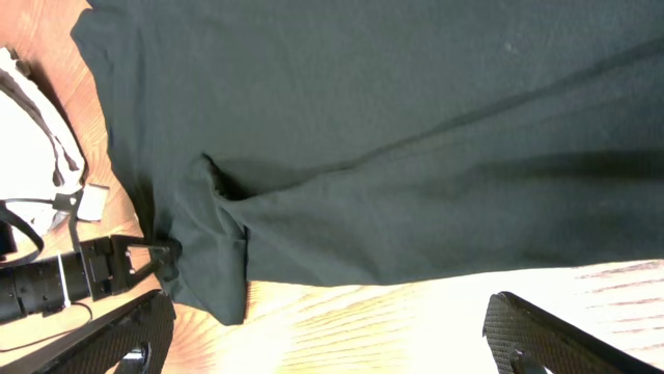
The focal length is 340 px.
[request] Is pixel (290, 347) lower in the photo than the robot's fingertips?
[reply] yes
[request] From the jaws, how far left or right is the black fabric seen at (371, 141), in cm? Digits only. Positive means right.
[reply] +3.3
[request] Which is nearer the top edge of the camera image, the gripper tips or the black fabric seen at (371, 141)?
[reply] the black fabric seen at (371, 141)
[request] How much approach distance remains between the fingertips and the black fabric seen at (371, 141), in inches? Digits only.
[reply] 7.4
